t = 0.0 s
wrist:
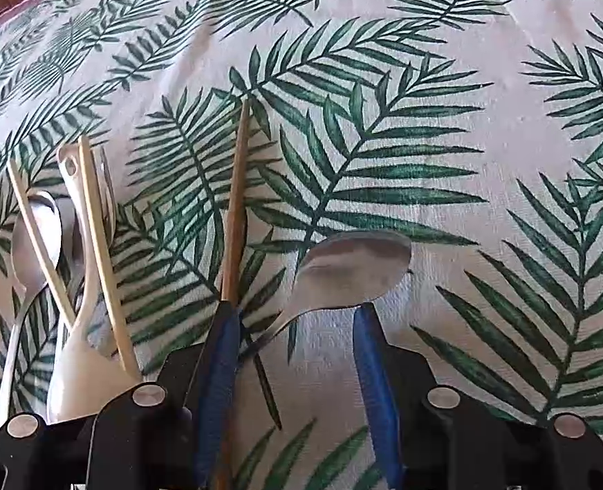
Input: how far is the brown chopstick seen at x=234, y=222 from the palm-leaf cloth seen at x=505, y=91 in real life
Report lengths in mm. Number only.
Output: 131
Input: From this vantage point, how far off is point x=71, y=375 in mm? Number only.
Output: 123
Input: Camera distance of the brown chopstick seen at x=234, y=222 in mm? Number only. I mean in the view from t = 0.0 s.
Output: 166
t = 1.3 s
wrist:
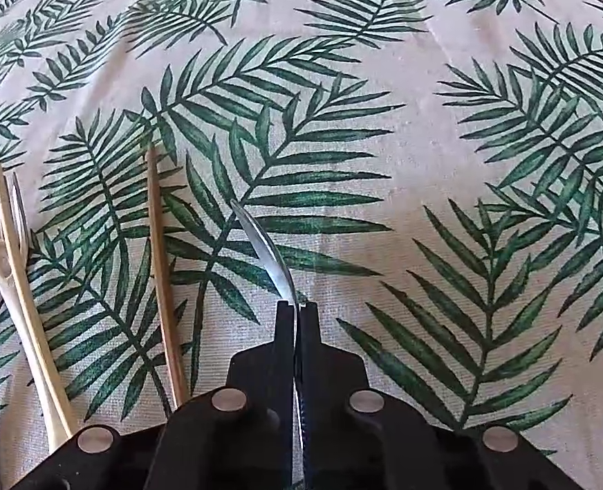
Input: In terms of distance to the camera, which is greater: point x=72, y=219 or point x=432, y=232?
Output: point x=72, y=219
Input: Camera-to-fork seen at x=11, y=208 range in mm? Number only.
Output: 166
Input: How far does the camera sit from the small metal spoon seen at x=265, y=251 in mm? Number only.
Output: 152
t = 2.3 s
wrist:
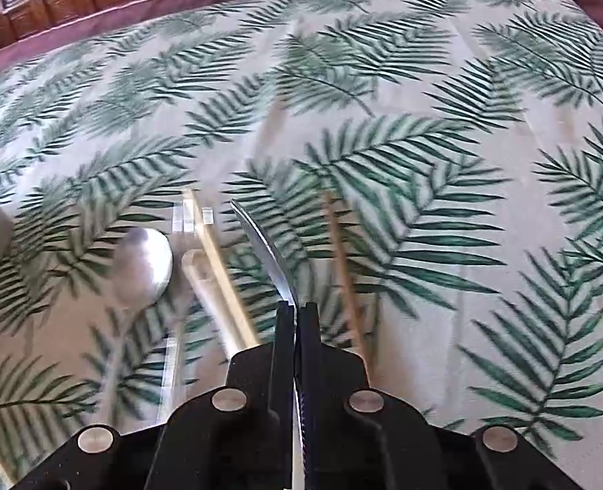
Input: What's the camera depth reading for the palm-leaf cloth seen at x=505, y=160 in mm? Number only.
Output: 250
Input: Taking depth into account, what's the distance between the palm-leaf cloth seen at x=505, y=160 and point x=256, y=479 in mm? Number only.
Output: 249
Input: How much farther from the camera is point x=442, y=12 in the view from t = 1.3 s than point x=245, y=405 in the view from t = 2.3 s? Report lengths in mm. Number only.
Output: 137
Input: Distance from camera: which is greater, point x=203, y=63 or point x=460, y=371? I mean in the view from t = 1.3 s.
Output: point x=203, y=63
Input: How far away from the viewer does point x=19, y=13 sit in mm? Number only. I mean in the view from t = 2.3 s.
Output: 1177
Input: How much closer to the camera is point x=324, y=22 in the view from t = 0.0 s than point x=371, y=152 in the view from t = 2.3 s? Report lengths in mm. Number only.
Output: 54
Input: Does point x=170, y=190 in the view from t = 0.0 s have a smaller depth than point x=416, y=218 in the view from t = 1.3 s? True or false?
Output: false
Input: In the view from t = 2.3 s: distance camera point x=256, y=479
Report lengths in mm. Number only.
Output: 69
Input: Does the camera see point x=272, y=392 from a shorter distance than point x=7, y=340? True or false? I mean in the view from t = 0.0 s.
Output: true
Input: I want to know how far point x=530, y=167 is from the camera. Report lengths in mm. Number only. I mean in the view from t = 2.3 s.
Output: 243
